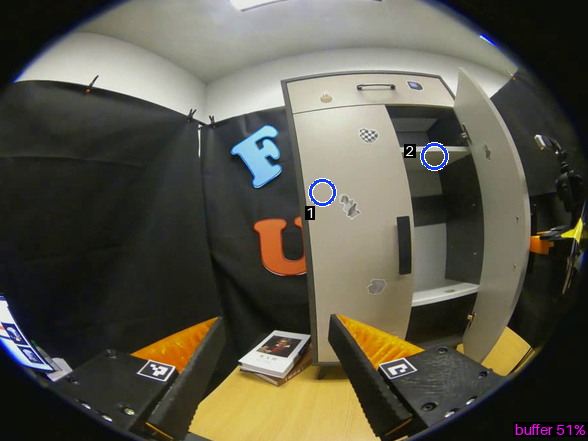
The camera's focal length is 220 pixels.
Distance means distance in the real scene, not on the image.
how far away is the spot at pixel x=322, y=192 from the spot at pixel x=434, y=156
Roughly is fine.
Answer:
Roughly 35 cm.
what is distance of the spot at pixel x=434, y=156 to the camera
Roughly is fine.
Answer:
Roughly 46 cm.
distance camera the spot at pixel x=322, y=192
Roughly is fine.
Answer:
Roughly 47 cm.
